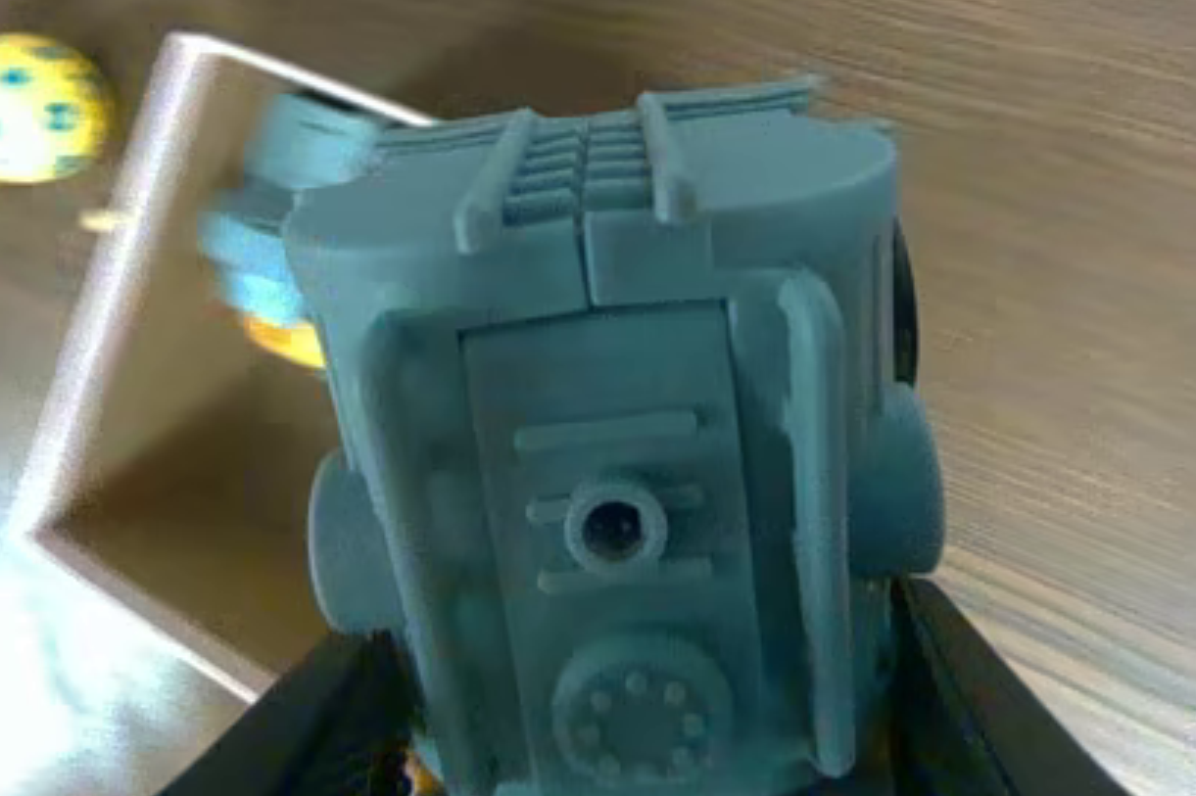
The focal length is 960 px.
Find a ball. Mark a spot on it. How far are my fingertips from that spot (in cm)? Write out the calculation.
Where the fingertips would meet: at (609, 640), depth ≈ 9.5 cm
Ball: at (16, 92), depth ≈ 41.2 cm
Forward = object depth − fingertip depth = 41.2 − 9.5 = 31.7 cm
Right of the fingertips ≈ -25.9 cm
Down from the fingertips ≈ -12.1 cm
Distance = √(forward² + right² + down²) = √(31.7² + (-25.9)² + (-12.1)²) = 42.7 cm
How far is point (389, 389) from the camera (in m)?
0.067
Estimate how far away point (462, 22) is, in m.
0.399
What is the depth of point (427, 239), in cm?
6.6
